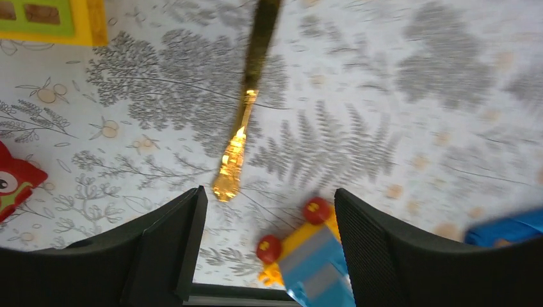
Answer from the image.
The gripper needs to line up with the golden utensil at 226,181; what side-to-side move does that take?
left by 4.1 centimetres
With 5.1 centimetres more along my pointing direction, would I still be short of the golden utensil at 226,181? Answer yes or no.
yes
